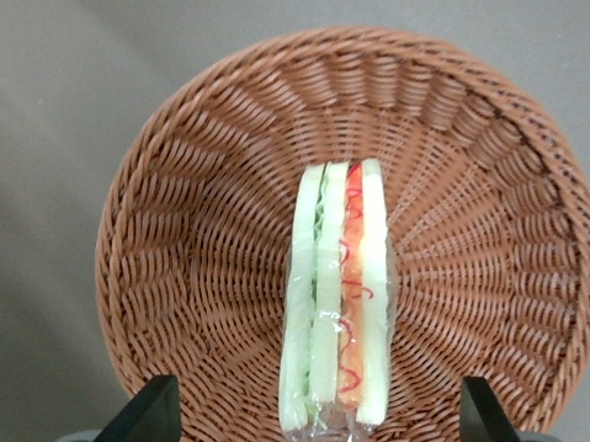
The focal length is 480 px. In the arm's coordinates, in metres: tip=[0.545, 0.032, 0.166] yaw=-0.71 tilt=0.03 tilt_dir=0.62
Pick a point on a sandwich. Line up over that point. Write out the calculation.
Sandwich: at (338, 310)
Going straight down, the gripper lands at: (331, 326)
Offset right in the picture: about 0.002 m
Offset up in the picture: about 0.005 m
Picture right, in the arm's axes = (cos(yaw), sin(yaw)) = (cos(-0.71), sin(-0.71)) = (0.758, -0.652)
Picture up, in the arm's axes = (-sin(yaw), cos(yaw)) = (0.652, 0.758)
Move = offset right * picture right + offset up * picture up = 0.002 * (0.758, -0.652) + 0.005 * (0.652, 0.758) = (0.005, 0.002) m
New position = tip + move = (0.545, 0.032) + (0.005, 0.002) = (0.550, 0.034) m
Distance to move = sqrt(0.005^2 + 0.002^2) = 0.005 m
Lined up before the move (within 0.02 m)? 0.005 < 0.02, so yes
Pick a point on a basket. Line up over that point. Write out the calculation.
Basket: at (173, 212)
Going straight down, the gripper lands at: (331, 326)
Offset right in the picture: about -0.101 m
Offset up in the picture: about 0.046 m
Picture right, in the arm's axes = (cos(yaw), sin(yaw)) = (cos(-0.71), sin(-0.71)) = (0.758, -0.652)
Picture up, in the arm's axes = (-sin(yaw), cos(yaw)) = (0.652, 0.758)
Move = offset right * picture right + offset up * picture up = -0.101 * (0.758, -0.652) + 0.046 * (0.652, 0.758) = (-0.047, 0.101) m
New position = tip + move = (0.545, 0.032) + (-0.047, 0.101) = (0.498, 0.133) m
Distance to move = sqrt((-0.047)^2 + 0.101^2) = 0.111 m
Lined up before the move (within 0.02 m)? 0.111 >= 0.02, so no
